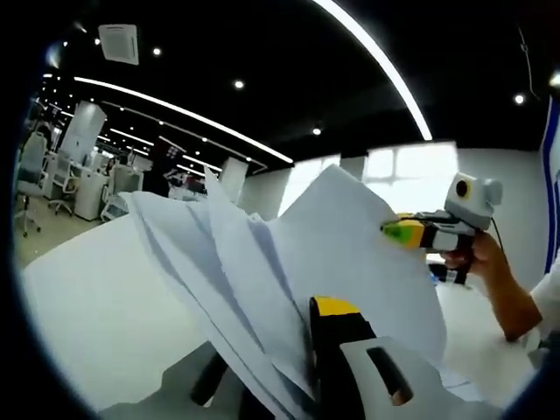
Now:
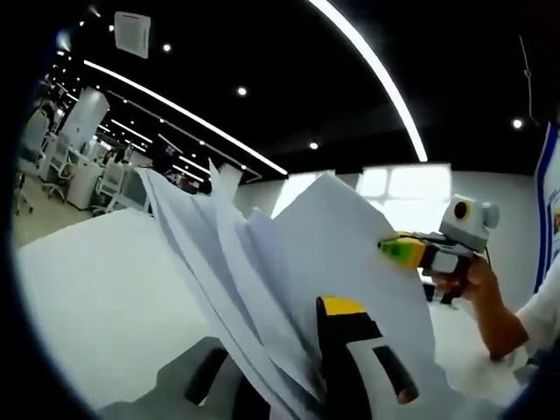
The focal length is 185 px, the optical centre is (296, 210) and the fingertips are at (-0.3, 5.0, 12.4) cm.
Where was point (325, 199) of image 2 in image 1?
[329, 191]
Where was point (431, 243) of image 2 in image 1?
[432, 223]
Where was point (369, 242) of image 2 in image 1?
[372, 227]
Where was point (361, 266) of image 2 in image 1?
[364, 252]
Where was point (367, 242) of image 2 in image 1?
[370, 227]
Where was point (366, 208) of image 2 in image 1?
[368, 196]
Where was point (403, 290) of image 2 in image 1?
[407, 272]
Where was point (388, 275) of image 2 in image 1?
[391, 258]
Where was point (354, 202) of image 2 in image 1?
[357, 191]
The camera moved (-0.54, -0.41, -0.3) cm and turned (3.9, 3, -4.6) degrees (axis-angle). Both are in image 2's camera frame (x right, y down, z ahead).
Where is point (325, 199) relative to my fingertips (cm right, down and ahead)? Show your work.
Match in image 1: (329, 191)
Lens distortion: small
Without the rotation = (329, 191) rotated by (-3.9, -3, 4.6) degrees = (320, 206)
Disparity in y = 206 - 199 = 7 px, too small to triangulate
Depth ≈ 17.2 cm
Right of the camera = (x - centre x) × depth / focal length = (325 - 296) × 17.2 / 185 = 2.7 cm
Down from the camera = (y - centre y) × depth / focal length = (199 - 210) × 17.2 / 185 = -1.0 cm
Offset = (right, down, depth) - fingertips = (2.7, -1.0, 17.2) - (-0.3, 5.0, 12.4) = (3.0, -6.0, 4.8) cm
Between the fingers? no
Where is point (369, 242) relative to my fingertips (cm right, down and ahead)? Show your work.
Match in image 1: (372, 227)
Lens distortion: small
Without the rotation = (372, 227) rotated by (-3.9, -3, 4.6) degrees = (360, 245)
Disparity in x = 360 - 369 = -9 px, too small to triangulate
Depth ≈ 17.0 cm
Right of the camera ≈ 7.2 cm
Down from the camera ≈ 3.2 cm
Offset = (right, down, depth) - fingertips = (7.2, 3.2, 17.0) - (-0.3, 5.0, 12.4) = (7.5, -1.8, 4.6) cm
Between the fingers? no
